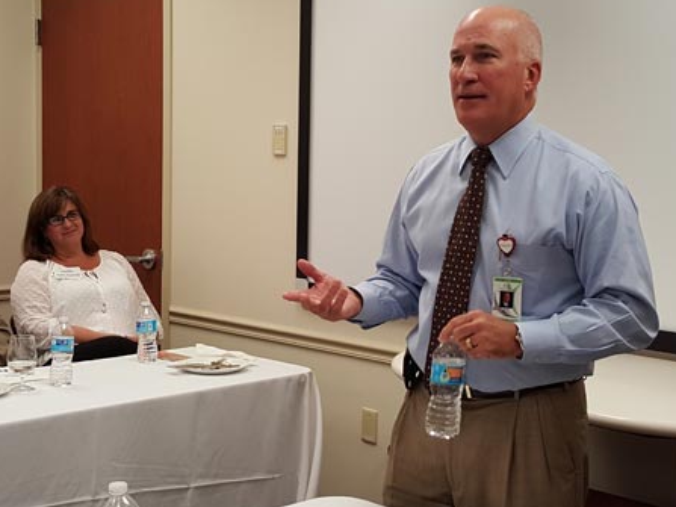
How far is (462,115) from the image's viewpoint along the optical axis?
208cm

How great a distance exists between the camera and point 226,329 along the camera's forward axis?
14.9 ft

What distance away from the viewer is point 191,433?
300cm

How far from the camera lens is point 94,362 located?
3330mm

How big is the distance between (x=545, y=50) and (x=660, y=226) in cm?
71

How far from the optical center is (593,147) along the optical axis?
3.18 meters

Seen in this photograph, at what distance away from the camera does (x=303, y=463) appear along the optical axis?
335cm

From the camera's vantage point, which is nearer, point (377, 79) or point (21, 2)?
point (377, 79)

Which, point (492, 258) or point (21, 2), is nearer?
point (492, 258)

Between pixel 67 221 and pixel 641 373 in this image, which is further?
pixel 67 221

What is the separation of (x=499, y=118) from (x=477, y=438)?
67cm

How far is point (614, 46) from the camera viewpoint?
310 cm

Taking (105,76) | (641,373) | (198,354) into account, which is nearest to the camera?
(641,373)

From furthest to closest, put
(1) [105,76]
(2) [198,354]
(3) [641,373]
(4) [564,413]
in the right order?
(1) [105,76] → (2) [198,354] → (3) [641,373] → (4) [564,413]

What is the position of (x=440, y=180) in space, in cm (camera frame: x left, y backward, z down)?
(-24, -222, -17)

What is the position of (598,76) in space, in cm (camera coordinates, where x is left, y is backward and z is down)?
(-85, -315, -58)

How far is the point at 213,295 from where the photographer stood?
4601mm

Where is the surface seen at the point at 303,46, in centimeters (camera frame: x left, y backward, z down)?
(15, -405, -87)

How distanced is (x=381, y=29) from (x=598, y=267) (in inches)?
80.8

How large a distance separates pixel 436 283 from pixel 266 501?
1431mm

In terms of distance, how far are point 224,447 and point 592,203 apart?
1.60 metres

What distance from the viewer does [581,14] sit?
3171 millimetres

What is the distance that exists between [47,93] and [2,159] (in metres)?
0.44
